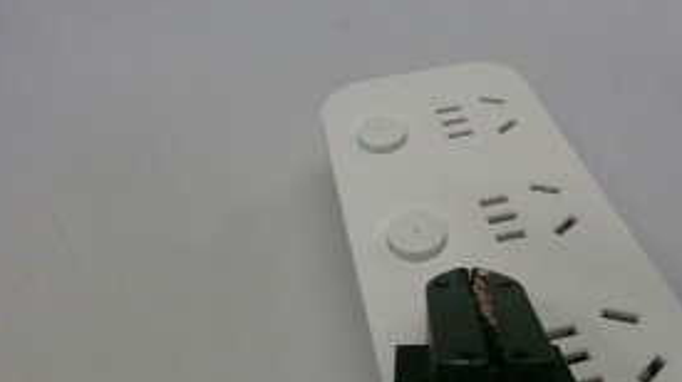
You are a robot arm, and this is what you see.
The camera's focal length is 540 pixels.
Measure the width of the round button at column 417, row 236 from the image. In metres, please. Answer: 0.014 m
